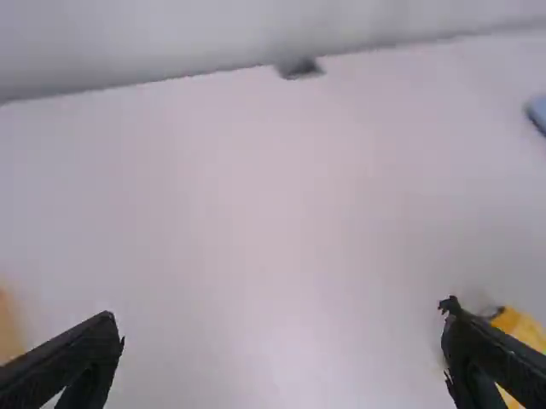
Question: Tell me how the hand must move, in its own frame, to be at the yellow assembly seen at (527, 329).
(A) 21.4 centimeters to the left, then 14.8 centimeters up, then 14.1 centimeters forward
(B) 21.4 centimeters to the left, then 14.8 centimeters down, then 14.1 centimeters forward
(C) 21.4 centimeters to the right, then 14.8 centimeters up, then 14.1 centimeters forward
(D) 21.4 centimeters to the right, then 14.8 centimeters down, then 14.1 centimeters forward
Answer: (D)

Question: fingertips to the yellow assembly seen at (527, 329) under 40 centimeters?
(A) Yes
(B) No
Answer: (A)

